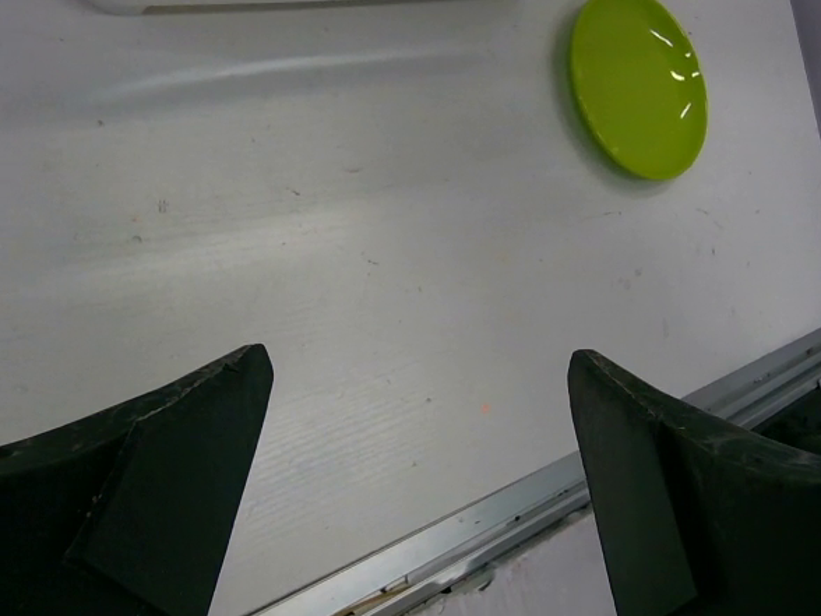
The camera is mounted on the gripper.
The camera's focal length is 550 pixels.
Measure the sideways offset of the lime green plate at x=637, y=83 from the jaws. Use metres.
right: 0.163 m
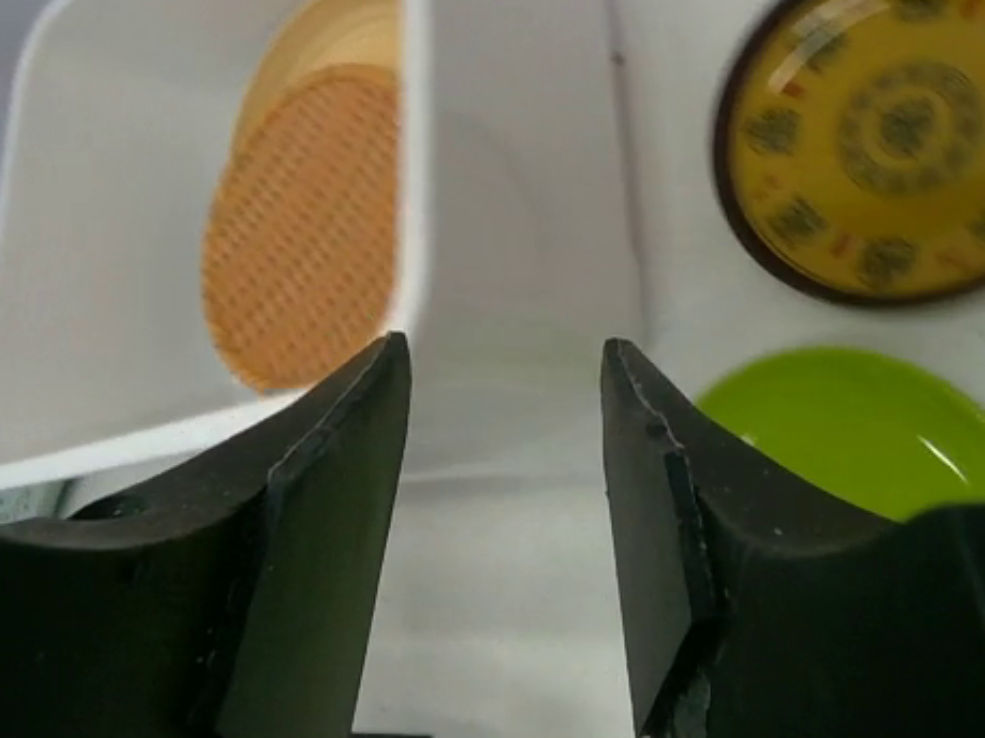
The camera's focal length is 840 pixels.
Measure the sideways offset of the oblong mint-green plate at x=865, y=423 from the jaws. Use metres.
right: 0.126 m
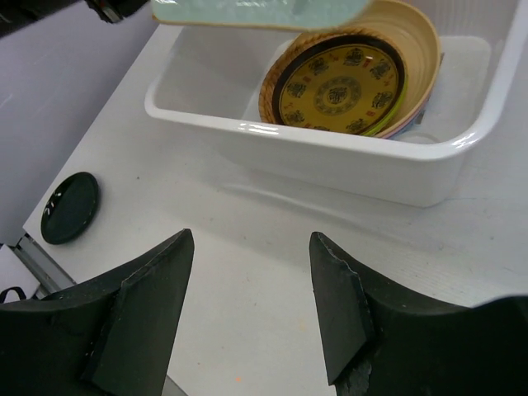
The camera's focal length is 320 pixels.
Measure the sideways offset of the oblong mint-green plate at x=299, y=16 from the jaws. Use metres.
right: 0.033 m
